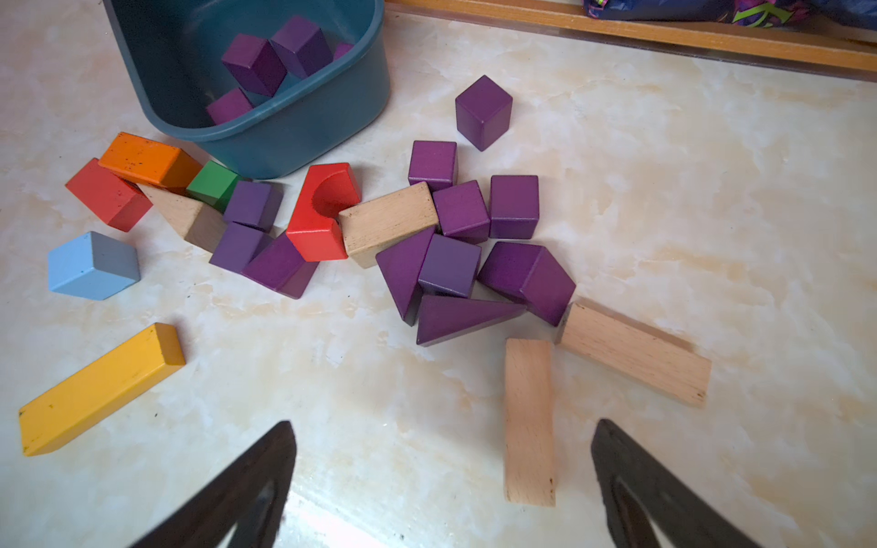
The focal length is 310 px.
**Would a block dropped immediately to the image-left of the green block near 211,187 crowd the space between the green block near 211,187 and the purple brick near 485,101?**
No

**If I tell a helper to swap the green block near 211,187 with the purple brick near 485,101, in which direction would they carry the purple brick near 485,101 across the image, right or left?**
Left

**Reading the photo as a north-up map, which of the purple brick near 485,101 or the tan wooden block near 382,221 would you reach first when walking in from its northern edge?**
The purple brick

